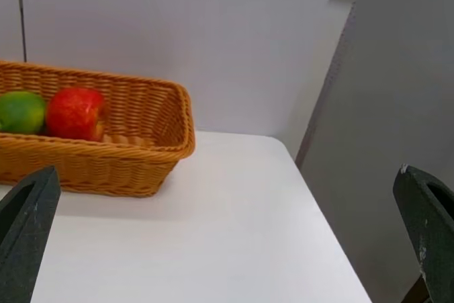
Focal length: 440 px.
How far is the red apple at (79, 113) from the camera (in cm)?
53.6
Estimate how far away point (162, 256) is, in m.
0.463
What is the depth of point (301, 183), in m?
0.619
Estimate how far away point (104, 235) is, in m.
0.475
